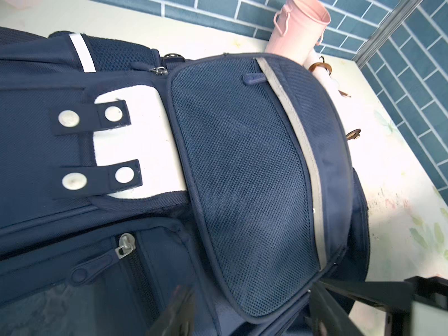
1. Suppose a calibration error shifted a marker from the grey strip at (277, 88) to the zip slider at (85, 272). In which direction is the shift, left or right?
left
2. If I put my fingers on the left side of the grey strip, from the camera's view, are they between the grey strip and the zip slider?
yes
3. If objects in the photo were listed from top to bottom, which of the zip slider or the grey strip would come later?
the zip slider
